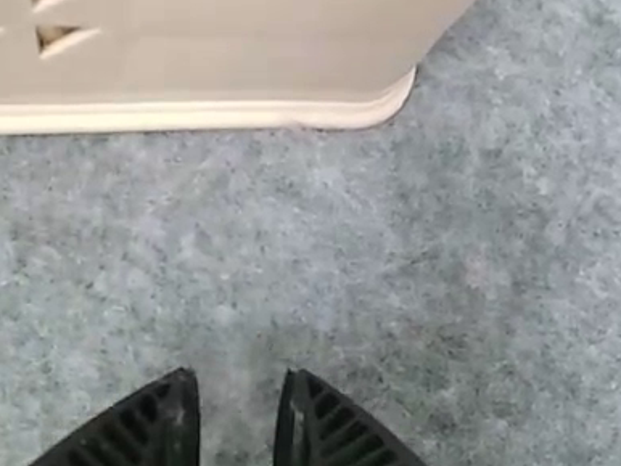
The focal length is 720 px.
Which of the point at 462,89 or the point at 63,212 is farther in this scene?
the point at 462,89

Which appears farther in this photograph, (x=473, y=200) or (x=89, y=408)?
(x=473, y=200)

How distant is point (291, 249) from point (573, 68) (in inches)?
3.63

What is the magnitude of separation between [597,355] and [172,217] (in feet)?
0.339

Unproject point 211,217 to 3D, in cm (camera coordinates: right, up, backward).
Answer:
(-2.1, 0.3, -15.6)

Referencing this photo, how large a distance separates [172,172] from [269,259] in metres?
0.028

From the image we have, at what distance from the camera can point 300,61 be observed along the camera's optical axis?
0.145 metres

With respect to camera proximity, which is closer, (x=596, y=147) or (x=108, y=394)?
(x=108, y=394)

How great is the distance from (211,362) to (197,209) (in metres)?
0.033

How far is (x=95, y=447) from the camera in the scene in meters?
0.103

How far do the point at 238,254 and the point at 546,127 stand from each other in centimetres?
8.6

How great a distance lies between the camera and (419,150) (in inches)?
6.90

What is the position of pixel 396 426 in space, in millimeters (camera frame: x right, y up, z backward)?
(18, -42, -155)

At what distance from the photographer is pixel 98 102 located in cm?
14.9

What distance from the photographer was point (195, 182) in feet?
0.517

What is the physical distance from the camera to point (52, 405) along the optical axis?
13.7 centimetres

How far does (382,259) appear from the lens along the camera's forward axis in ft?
0.540

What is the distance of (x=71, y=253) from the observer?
0.146 m

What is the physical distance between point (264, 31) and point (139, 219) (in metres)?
0.048

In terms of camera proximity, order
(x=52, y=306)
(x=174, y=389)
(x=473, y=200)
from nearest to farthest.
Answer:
(x=174, y=389), (x=52, y=306), (x=473, y=200)

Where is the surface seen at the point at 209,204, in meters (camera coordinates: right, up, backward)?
(-0.022, 0.006, -0.157)

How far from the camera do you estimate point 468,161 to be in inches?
7.01

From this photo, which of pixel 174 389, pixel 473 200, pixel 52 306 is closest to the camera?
pixel 174 389
